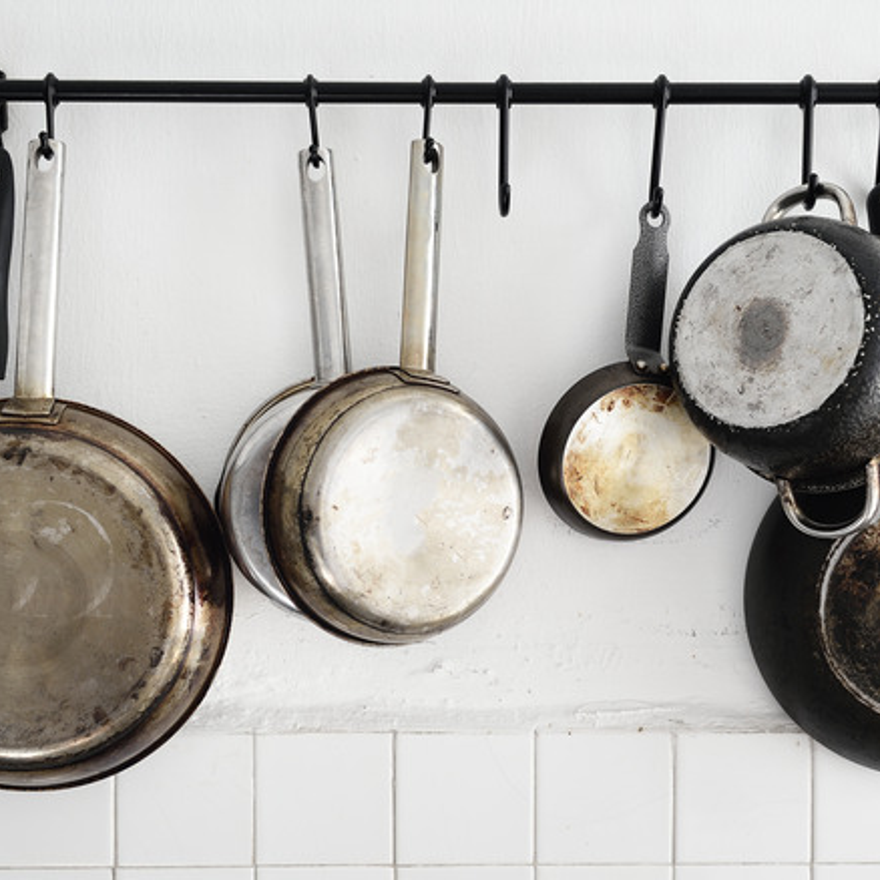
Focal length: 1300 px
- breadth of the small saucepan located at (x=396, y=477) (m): 0.187
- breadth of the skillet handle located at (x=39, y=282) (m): 0.027
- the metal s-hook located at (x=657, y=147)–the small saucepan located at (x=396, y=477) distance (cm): 31.8
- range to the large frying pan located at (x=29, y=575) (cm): 95.7
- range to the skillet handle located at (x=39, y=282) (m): 0.951
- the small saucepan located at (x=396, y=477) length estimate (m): 0.374
